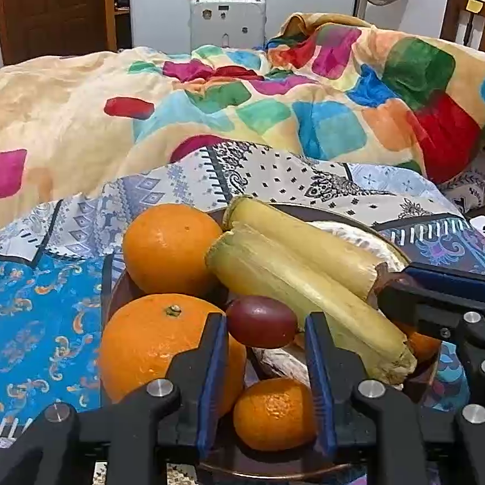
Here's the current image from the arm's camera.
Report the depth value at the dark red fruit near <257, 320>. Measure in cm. 11.7cm
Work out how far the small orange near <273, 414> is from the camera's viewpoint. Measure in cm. 12.5cm
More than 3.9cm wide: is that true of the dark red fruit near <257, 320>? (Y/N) N
